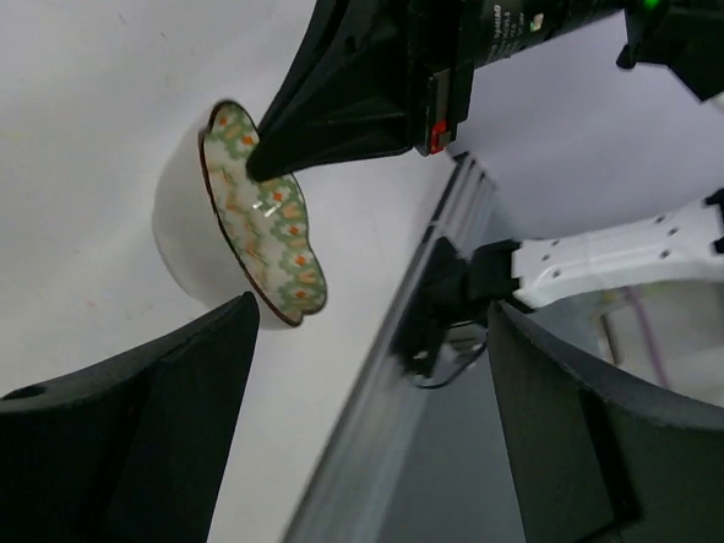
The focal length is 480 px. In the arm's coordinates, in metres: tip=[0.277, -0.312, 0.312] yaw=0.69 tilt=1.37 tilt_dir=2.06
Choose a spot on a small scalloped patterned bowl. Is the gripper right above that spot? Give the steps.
Small scalloped patterned bowl: pixel (249, 227)
Where the gripper would land: (101, 391)
Gap right in the picture ≈ -0.001 m
Gap up in the picture ≈ 0.060 m
Picture right, in the arm's axes = (cos(yaw), sin(yaw)) = (cos(0.69), sin(0.69)) = (0.771, 0.637)
Picture up, in the arm's axes = (-sin(yaw), cos(yaw)) = (-0.637, 0.771)
Move = gap right · picture right + gap up · picture up = -0.001 · (0.771, 0.637) + 0.060 · (-0.637, 0.771) = (-0.039, 0.046) m
New position = tip + move = (0.277, -0.312) + (-0.039, 0.046) = (0.238, -0.266) m
Distance to move = √((-0.039)² + 0.046²) = 0.060 m
Lined up (within 0.02 m)? 0.060 ≥ 0.02, so no
